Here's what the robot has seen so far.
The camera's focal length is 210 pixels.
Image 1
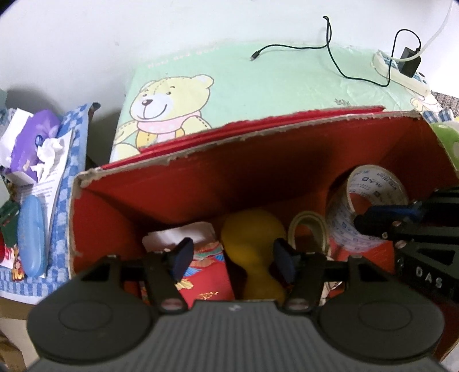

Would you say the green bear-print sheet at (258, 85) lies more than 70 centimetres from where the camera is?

Nope

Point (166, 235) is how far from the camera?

About 19.5 centimetres

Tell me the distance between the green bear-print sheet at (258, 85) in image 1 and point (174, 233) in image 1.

About 29.2 centimetres

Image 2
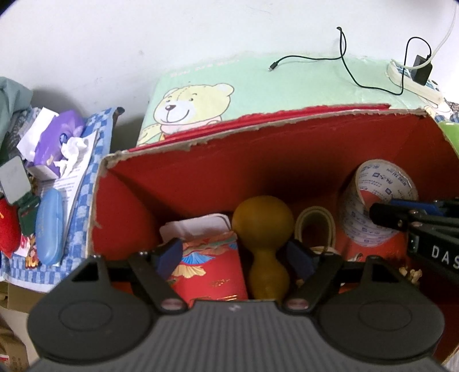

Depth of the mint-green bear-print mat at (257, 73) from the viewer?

About 41.0 centimetres

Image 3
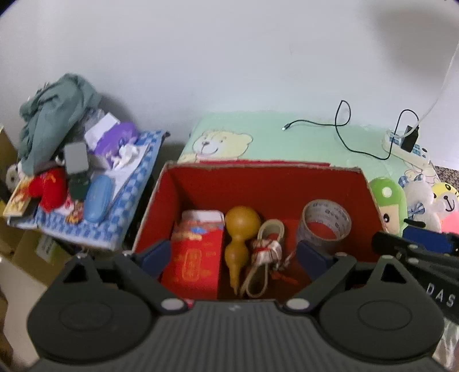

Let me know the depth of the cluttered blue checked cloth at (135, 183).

About 49.2 centimetres

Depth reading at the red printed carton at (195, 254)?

About 29.5 centimetres

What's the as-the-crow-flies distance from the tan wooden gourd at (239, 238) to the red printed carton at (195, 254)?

About 7.4 centimetres

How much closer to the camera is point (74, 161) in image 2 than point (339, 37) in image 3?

9.0 centimetres

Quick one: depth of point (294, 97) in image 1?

About 33.3 centimetres

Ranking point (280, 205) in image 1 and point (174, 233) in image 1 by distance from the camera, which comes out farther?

Point (280, 205) in image 1

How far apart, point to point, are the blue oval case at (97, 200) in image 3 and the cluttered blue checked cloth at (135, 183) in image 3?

About 11.0 centimetres

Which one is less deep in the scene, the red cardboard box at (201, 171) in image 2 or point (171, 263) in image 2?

Point (171, 263) in image 2

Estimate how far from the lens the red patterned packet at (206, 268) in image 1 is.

About 17.0 centimetres

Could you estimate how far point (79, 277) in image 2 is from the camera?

About 6.3 centimetres

